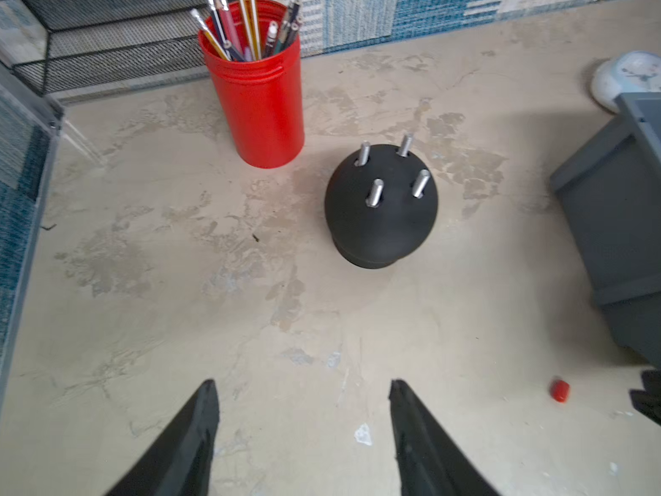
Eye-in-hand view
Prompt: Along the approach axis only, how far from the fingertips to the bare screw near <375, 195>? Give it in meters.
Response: Still 0.168 meters.

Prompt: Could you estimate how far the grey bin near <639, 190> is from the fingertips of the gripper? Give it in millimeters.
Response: Around 374 millimeters, I'd say.

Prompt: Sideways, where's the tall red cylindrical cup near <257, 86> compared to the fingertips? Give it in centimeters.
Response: About 5.2 centimeters left, I think.

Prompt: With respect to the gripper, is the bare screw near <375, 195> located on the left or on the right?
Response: Right for the bare screw near <375, 195>.

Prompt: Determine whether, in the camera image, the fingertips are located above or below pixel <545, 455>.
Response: The fingertips appear above pixel <545, 455> in the camera image.

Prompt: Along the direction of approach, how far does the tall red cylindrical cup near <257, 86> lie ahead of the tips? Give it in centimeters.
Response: Still 26.8 centimeters.

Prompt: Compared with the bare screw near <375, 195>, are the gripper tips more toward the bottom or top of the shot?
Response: The gripper tips are closer to the bottom edge than the bare screw near <375, 195>.

